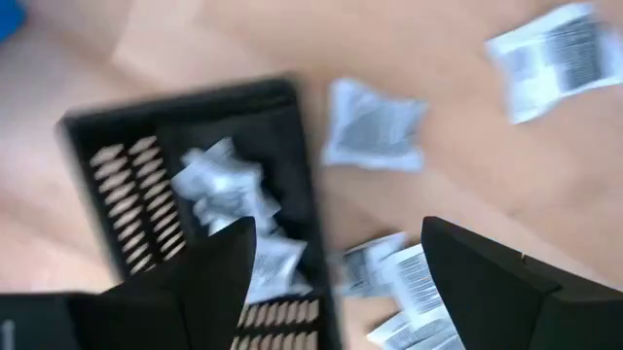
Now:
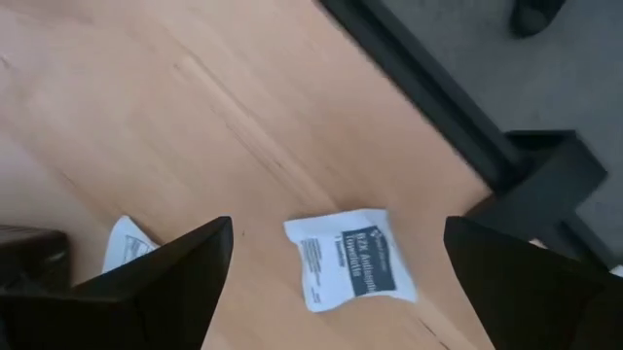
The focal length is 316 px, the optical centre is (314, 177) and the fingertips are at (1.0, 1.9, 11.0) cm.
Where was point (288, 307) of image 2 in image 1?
[493, 125]
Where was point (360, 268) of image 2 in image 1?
[570, 61]
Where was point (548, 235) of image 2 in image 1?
out of view
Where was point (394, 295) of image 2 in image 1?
[605, 83]
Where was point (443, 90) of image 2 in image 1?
out of view
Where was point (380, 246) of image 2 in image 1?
[593, 31]
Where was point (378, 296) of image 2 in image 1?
[584, 90]
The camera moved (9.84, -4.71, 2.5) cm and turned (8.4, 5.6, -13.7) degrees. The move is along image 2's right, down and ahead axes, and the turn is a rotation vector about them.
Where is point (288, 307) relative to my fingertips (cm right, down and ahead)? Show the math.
Same point in image 1: (493, 125)
Lens distortion: small
Corrected for the turn = (493, 125) rotated by (-8.4, -5.6, 13.7) degrees = (455, 211)
Shift in x = 455 - 288 = 167 px
Pixels from centre = 455 - 314 = 141 px
Depth = (focal length * move right - pixels from centre * move ahead) / shift = (316 * 9.84 - 141 * 2.5) / 167 = (3109.44 - 352.5) / 167 = 2756.94 / 167 = 16.5 cm
Right of the camera = (x - centre x) * depth / focal length = (288 - 314) * 16.5 / 316 = -1.4 cm
Down from the camera = (y - centre y) * depth / focal length = (307 - 177) * 16.5 / 316 = 6.8 cm
Offset = (right, down, depth) - fingertips = (-1.4, 6.8, 16.5) - (1.0, 1.9, 11.0) = (-2.4, 4.9, 5.5) cm
If I closed now, would that point be between the fingertips? no
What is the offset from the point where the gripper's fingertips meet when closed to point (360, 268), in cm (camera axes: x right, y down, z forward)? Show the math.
Same point in image 1: (570, 61)
Lens distortion: small
Corrected for the turn = (570, 61) rotated by (-8.4, -5.6, 13.7) degrees = (529, 170)
Shift in x = 529 - 360 = 169 px
Pixels from centre = 529 - 314 = 215 px
Depth = (focal length * move right - pixels from centre * move ahead) / shift = (316 * 9.84 - 215 * 2.5) / 169 = (3109.44 - 537.5) / 169 = 2571.94 / 169 = 15.2 cm
Right of the camera = (x - centre x) * depth / focal length = (360 - 314) * 15.2 / 316 = 2.2 cm
Down from the camera = (y - centre y) * depth / focal length = (268 - 177) * 15.2 / 316 = 4.4 cm
Offset = (right, down, depth) - fingertips = (2.2, 4.4, 15.2) - (1.0, 1.9, 11.0) = (1.2, 2.5, 4.2) cm
If I closed now, would that point be between the fingertips? no
